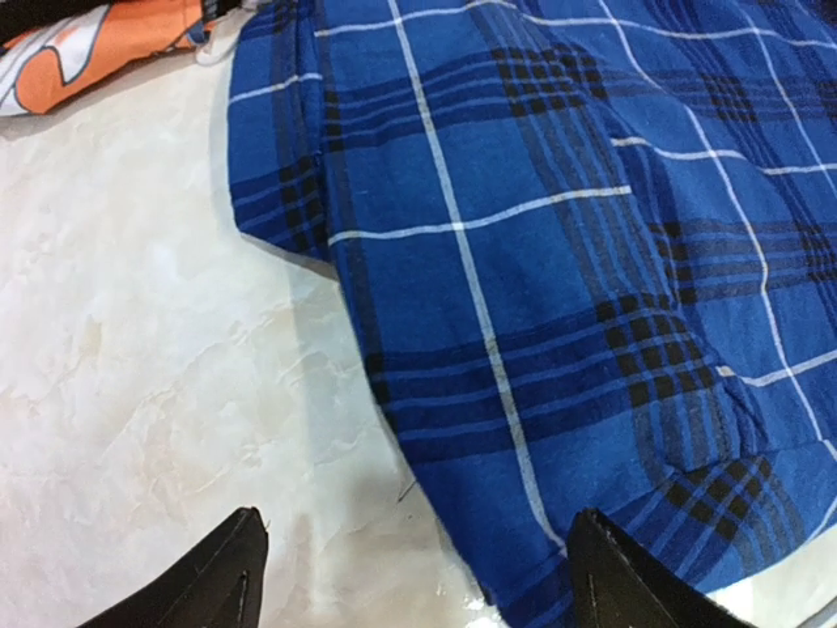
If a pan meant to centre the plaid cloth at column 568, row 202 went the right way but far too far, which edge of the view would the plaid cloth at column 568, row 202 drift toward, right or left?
Left.
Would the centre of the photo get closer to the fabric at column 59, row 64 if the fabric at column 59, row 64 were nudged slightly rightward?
Yes.
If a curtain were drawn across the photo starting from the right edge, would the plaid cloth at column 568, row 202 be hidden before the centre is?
Yes.
